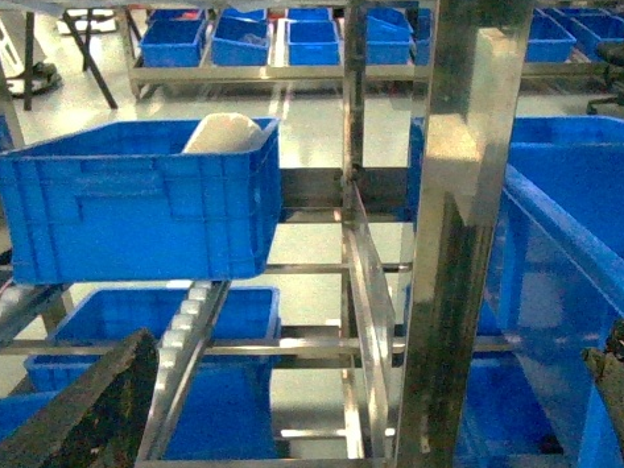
The estimated depth of the spot at (145, 350) from the camera is 96 mm.
Comparing how far the spot at (436, 368) and the spot at (513, 211) are from the camera, the nearer is the spot at (436, 368).
Of the spot at (263, 434) and the spot at (459, 361), the one nearer the lens is the spot at (459, 361).
